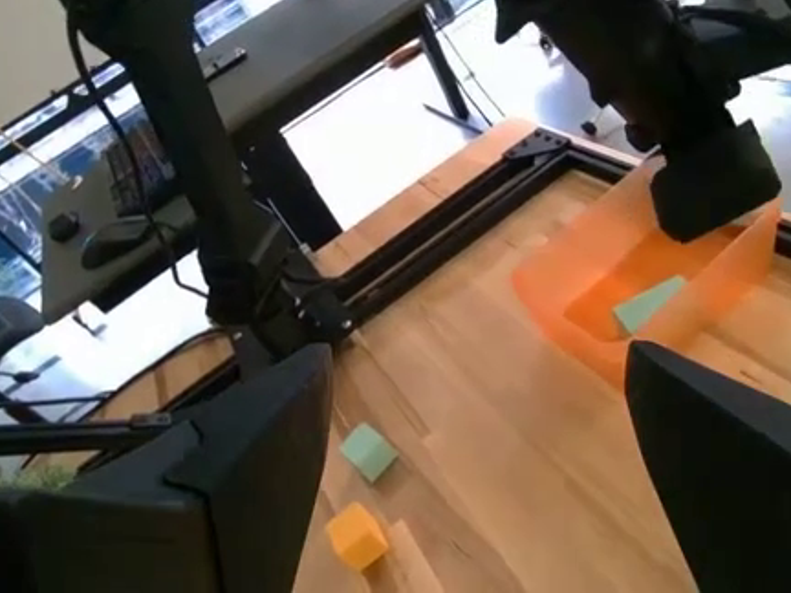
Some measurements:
Carrying the orange bin @ (610, 255) to the teal block @ (367, 449) means a horizontal move to the left in the frame.
The side of the image the small orange block @ (354, 529) must move toward to reach the orange bin @ (610, 255) is the right.
In image terms, the vertical direction the orange bin @ (610, 255) must move to reach the teal block @ (367, 449) is down.
